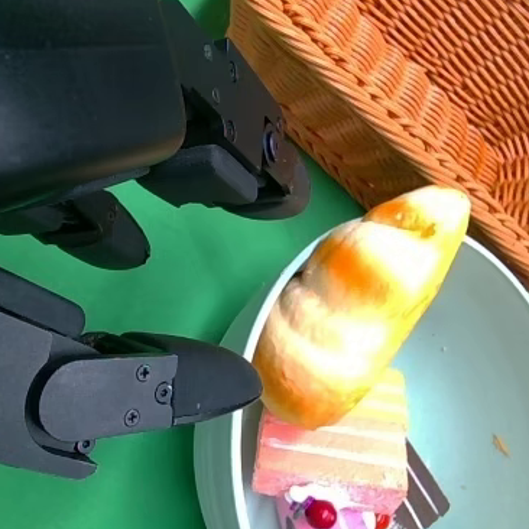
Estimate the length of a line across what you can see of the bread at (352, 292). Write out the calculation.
True size ≈ 4.4 cm
Edges: (307, 262), (410, 331)
Apparent size = √((410 - 307)² + (331 - 262)²) = 124 px
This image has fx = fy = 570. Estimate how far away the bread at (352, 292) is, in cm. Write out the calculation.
Distance from the camera = focal length · true size / apparent size = 570 · 4.4 / 124 = 20.2 cm
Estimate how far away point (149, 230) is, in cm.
30.0
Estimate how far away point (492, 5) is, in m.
0.380
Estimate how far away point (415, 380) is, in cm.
32.9
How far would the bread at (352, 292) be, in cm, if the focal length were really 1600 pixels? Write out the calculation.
Distance from the camera = focal length · true size / apparent size = 1600 · 4.4 / 124 = 56.8 cm
